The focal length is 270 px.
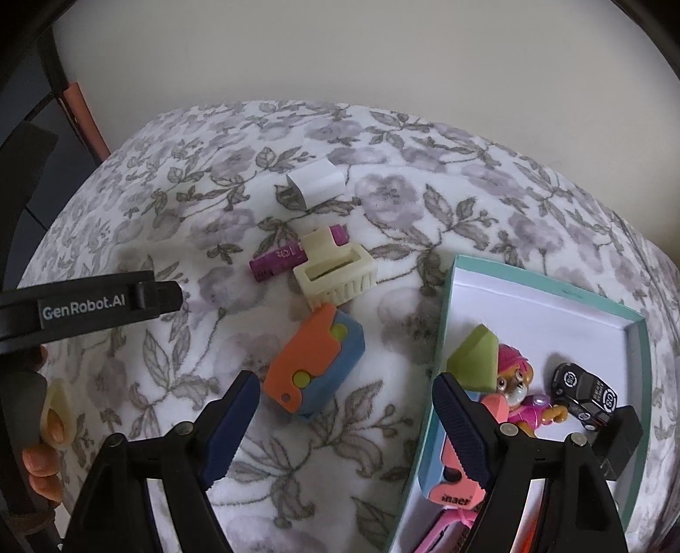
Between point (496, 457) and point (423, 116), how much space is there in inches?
16.17

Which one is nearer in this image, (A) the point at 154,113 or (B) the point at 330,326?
(B) the point at 330,326

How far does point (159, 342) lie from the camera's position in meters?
0.185

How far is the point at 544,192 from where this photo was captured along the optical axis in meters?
0.247

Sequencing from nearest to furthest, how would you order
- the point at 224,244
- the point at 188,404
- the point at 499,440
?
the point at 499,440 → the point at 188,404 → the point at 224,244

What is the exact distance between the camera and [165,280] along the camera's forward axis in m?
0.214

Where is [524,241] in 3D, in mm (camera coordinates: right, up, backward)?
(175, 38, -211)

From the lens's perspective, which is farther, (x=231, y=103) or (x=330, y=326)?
(x=231, y=103)

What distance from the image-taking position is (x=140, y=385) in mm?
166

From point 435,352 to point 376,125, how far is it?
0.303 meters

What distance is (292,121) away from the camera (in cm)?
34.8

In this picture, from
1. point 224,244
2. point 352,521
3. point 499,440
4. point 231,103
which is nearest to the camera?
point 499,440

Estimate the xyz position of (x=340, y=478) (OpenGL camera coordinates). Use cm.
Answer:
(0.0, -12.3, -13.1)

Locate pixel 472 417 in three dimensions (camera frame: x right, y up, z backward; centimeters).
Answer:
(4.5, -4.7, -7.3)

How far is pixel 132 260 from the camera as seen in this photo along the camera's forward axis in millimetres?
237

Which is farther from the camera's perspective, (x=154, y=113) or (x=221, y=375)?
(x=154, y=113)

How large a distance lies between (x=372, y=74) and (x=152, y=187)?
366 mm

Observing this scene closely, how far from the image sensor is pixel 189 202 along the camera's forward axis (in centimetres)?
27.4

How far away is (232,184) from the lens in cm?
28.0

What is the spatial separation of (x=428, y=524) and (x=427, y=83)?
0.476 metres

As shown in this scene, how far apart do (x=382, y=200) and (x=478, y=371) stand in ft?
0.576

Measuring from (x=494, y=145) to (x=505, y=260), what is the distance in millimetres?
205

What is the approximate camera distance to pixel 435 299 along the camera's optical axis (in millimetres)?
189
